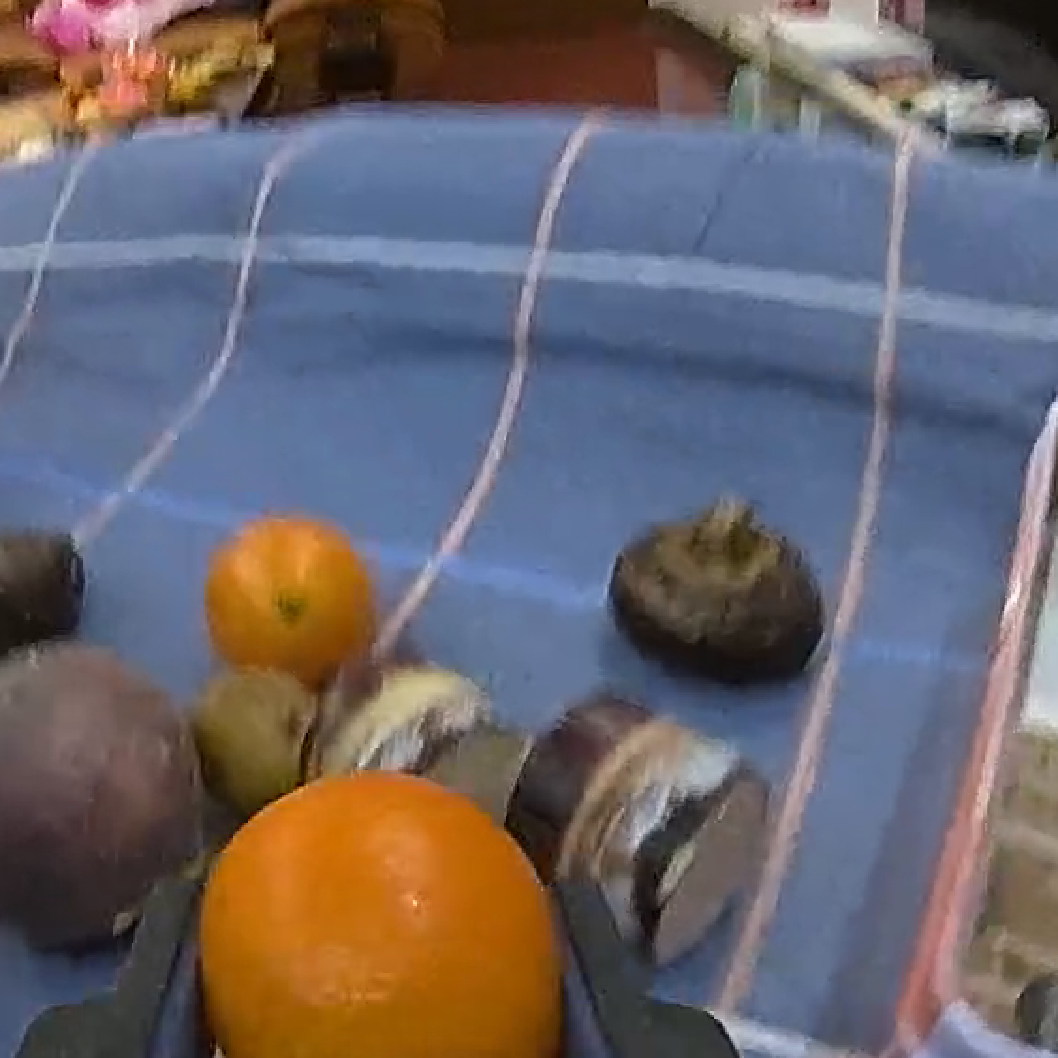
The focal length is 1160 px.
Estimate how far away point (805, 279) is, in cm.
25.7
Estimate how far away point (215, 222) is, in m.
0.341
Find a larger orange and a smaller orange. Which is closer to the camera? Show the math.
Larger orange: at (378, 961), depth ~ 9.2 cm
Smaller orange: at (284, 587), depth ~ 21.6 cm
Compare the depths: 9.2 < 21.6
Closer to the camera: larger orange
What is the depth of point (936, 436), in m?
0.239
